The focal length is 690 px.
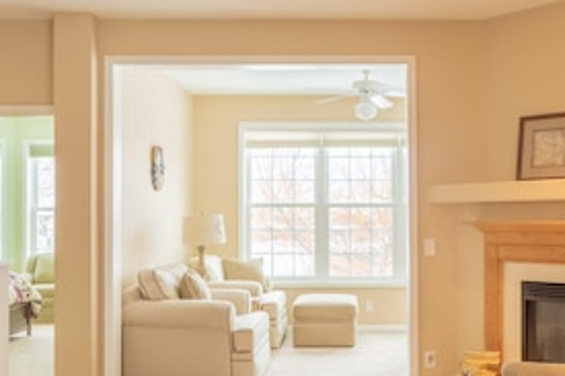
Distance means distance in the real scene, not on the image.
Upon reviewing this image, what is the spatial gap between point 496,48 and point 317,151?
11.1ft

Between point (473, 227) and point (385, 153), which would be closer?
point (473, 227)

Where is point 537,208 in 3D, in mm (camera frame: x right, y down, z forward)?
(1666, 135, 4362)

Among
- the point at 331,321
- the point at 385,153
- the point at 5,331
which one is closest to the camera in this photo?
the point at 5,331

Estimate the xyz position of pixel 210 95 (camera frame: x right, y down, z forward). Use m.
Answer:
(-0.77, -1.02, 7.81)

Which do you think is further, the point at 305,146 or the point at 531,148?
the point at 305,146

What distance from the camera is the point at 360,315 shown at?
746cm

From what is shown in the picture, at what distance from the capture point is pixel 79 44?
481cm

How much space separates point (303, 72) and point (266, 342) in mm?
2458

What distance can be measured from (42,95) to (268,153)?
3.26 metres

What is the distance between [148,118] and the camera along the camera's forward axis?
6.21 metres

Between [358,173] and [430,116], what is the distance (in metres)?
3.08

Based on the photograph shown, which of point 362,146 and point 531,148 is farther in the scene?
point 362,146

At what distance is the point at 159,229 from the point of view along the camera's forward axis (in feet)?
21.2

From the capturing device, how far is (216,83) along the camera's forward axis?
23.2 ft

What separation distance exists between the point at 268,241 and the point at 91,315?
10.8ft

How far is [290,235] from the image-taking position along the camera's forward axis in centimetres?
784

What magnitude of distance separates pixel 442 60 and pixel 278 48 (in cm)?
114

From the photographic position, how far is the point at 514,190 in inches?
165

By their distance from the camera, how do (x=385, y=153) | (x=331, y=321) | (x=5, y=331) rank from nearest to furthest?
(x=5, y=331)
(x=331, y=321)
(x=385, y=153)

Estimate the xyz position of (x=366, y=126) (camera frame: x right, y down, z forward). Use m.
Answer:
(0.96, -0.69, 7.71)

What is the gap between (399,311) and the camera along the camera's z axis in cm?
743

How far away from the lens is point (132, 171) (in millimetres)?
5721
